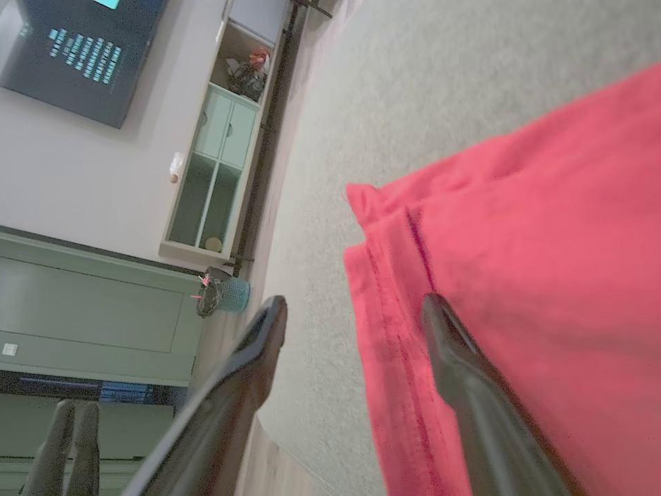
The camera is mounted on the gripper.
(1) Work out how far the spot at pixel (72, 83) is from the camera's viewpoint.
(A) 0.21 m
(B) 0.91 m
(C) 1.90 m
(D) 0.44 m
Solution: C
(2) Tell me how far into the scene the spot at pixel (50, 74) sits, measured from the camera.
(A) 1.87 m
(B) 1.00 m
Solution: A
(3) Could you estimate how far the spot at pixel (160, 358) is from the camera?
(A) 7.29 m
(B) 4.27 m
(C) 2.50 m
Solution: C
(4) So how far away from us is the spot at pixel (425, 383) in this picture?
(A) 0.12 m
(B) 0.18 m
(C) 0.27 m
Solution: A
